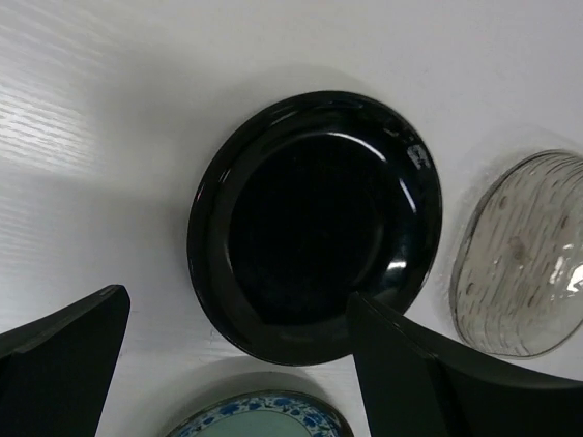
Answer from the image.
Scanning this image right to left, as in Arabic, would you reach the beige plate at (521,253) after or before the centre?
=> before
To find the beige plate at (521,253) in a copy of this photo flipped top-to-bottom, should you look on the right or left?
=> right
